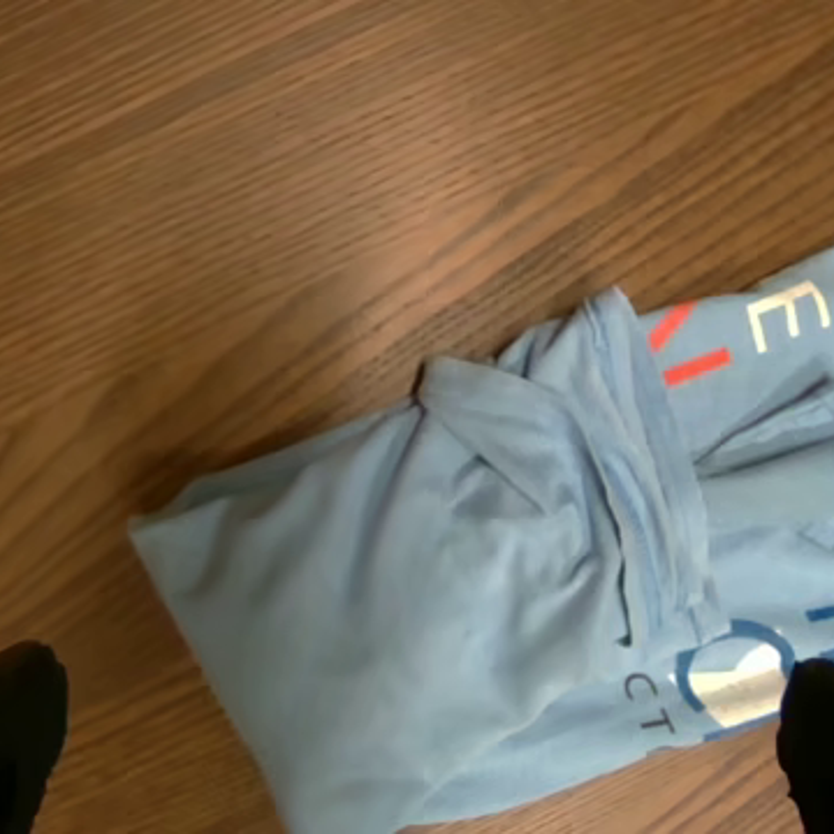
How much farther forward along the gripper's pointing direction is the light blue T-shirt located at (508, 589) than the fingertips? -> 18.4 cm
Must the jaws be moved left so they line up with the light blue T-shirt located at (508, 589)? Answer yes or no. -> No
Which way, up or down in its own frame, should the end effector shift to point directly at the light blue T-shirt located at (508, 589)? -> Down
